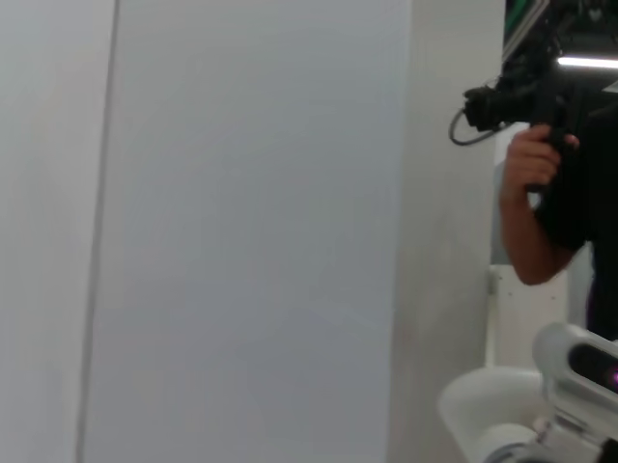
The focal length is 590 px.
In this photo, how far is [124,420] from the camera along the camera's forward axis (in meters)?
0.747

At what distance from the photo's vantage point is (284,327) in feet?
2.436

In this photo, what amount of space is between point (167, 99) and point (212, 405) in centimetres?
39.4

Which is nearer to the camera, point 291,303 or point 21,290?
point 21,290

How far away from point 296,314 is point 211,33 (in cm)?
37.8

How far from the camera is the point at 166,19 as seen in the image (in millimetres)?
762

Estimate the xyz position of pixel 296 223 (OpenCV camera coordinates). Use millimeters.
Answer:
(-7, -14, 749)

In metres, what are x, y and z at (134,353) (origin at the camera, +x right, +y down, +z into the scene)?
(-0.212, 0.151, 0.749)

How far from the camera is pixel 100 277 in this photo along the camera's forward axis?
0.740 metres

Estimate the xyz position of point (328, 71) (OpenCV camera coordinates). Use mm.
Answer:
(34, -209, 756)

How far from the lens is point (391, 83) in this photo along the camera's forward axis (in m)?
0.755

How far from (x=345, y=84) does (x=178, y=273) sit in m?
0.323

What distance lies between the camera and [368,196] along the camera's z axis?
74.9cm

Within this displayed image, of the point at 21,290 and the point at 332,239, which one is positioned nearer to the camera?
the point at 21,290

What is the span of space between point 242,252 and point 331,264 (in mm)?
114

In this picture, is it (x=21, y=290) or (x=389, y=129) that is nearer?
(x=21, y=290)

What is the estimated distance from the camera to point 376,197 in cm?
74.9

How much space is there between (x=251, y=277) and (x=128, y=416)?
0.763ft

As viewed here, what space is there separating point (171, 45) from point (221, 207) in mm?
219

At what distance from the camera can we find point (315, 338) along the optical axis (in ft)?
2.430

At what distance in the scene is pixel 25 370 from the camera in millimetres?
623
